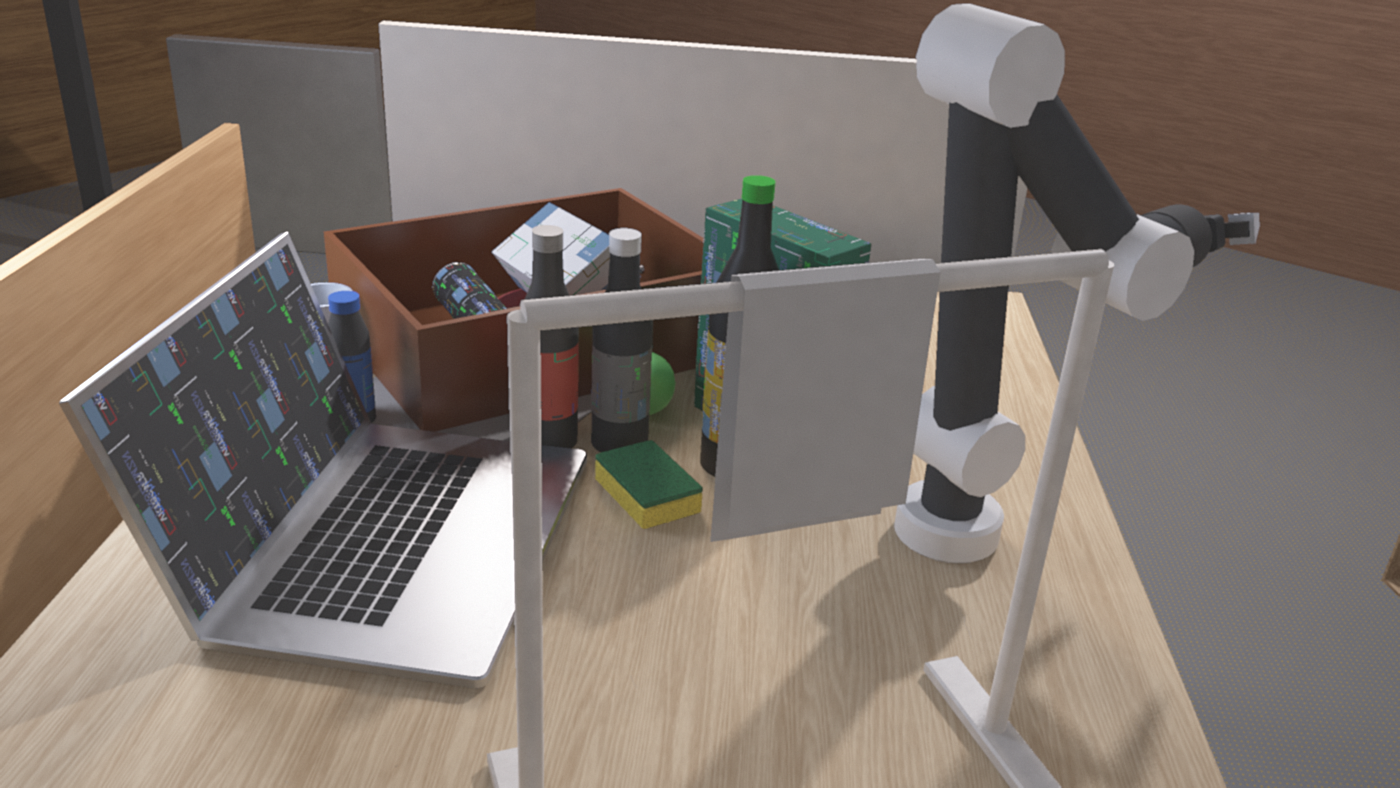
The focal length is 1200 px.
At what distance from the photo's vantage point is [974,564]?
3.606ft

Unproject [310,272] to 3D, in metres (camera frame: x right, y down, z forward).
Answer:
(-1.093, -0.341, 3.364)

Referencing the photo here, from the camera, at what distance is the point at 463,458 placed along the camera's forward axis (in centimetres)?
118.7

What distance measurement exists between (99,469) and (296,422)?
24.9cm

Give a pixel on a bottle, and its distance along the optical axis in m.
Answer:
(621, 358), 1.178 m

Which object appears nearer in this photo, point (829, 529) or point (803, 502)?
point (803, 502)

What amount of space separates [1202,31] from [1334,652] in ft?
7.644

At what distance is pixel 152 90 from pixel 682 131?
297.9 cm

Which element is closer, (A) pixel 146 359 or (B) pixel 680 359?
(A) pixel 146 359

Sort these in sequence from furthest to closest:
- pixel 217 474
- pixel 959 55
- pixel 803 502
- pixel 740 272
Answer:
pixel 740 272 > pixel 217 474 > pixel 959 55 > pixel 803 502

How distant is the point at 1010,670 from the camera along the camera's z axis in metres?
0.862

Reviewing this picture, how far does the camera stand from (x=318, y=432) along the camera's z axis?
1.141 meters

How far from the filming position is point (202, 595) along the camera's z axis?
0.945m

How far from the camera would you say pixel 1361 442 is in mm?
2822

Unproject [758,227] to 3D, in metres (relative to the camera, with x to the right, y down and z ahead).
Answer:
(0.054, -0.152, 1.098)

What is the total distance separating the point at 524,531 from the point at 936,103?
4.023 feet

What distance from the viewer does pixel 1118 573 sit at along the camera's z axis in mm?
1099

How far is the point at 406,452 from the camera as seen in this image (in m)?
1.189
